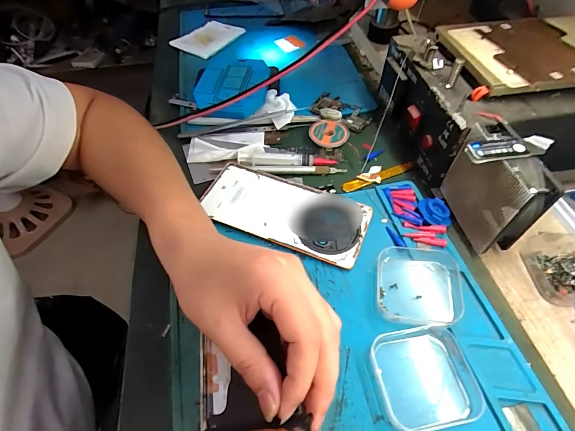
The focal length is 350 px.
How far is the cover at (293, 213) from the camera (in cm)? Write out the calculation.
Opposite edges: (209, 185), (362, 241)
True span ≈ 15.8 cm
Apparent span = √((362 − 209)² + (241 − 185)²) = 163 px
Distance from the camera = focal length × true span ÷ apparent span = 350 × 15.8 ÷ 163 = 33.9 cm
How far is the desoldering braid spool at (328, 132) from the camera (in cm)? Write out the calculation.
Opposite edges: (308, 134), (349, 134)
True span ≈ 4.8 cm
Apparent span = 349 − 308 = 41 px
Distance from the camera = focal length × true span ÷ apparent span = 350 × 4.8 ÷ 41 = 41.0 cm
